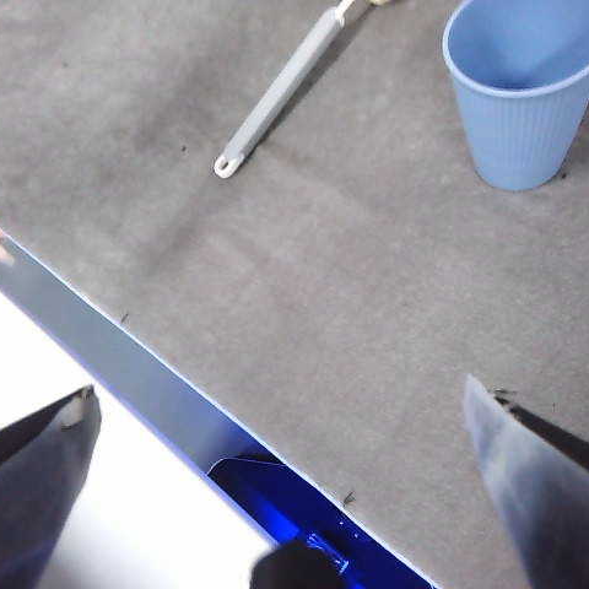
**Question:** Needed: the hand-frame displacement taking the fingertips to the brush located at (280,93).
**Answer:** 5 millimetres left; 60 millimetres up; 359 millimetres forward

